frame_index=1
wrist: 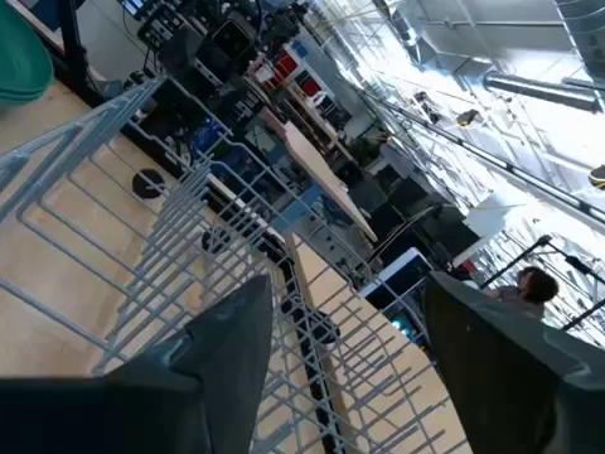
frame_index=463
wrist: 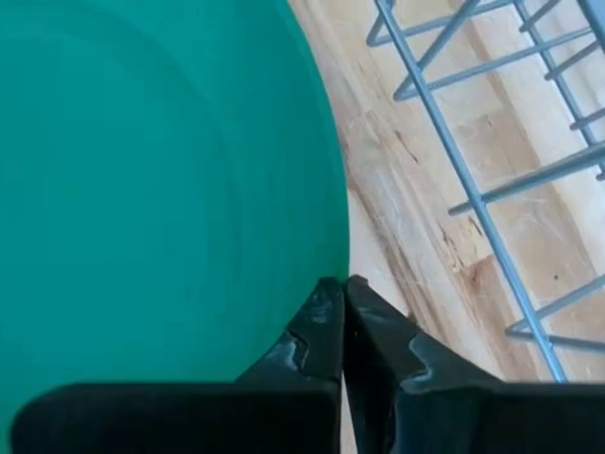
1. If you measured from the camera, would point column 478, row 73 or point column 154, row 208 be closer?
point column 154, row 208
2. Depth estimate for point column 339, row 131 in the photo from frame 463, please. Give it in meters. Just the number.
0.25
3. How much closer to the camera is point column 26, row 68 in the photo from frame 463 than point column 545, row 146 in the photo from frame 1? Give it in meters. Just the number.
4.48
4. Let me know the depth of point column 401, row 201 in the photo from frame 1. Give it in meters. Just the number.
4.72
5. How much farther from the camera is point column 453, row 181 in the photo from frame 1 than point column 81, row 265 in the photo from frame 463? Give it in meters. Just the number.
5.19
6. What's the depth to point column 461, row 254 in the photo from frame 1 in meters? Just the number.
4.06
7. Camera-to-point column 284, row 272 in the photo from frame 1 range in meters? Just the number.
0.83
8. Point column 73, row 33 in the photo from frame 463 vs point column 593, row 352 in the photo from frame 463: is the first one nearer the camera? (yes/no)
yes
